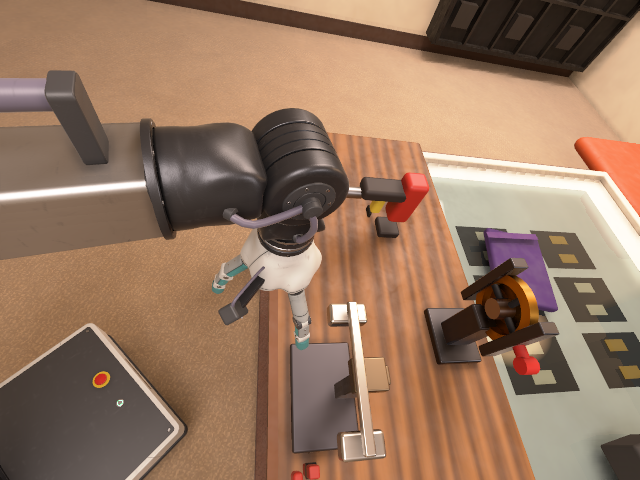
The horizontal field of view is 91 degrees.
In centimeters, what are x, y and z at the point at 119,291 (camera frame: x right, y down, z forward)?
(-88.4, 22.7, 138.4)

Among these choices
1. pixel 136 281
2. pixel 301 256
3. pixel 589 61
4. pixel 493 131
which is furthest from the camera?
pixel 589 61

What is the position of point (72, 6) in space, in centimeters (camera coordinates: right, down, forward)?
(-191.2, -180.4, 242.6)

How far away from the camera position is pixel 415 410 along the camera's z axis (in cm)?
60.7

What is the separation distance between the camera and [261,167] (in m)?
0.22

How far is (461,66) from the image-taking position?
3.20 m

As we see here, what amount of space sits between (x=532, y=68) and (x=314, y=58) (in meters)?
2.53

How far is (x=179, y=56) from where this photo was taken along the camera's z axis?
2.36 meters

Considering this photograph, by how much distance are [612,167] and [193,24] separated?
10.368 ft

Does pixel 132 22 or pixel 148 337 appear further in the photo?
pixel 132 22

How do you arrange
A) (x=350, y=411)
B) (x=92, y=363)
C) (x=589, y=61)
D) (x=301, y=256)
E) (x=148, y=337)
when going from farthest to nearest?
(x=589, y=61) → (x=148, y=337) → (x=92, y=363) → (x=350, y=411) → (x=301, y=256)

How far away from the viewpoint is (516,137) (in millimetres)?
2698

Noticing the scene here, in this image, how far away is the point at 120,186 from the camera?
18.1 cm

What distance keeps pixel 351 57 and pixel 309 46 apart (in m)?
0.39

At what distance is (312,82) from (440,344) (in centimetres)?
240.3

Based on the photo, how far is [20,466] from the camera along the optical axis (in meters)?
0.85

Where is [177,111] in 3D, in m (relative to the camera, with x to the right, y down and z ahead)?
(-0.929, -0.838, 2.048)

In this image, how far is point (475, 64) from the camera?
329.2 centimetres

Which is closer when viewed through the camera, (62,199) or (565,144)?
(62,199)

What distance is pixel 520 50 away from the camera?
3.08 m

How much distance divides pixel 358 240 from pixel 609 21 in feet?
12.82

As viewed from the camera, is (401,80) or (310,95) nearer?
(310,95)

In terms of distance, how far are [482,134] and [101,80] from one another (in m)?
2.85
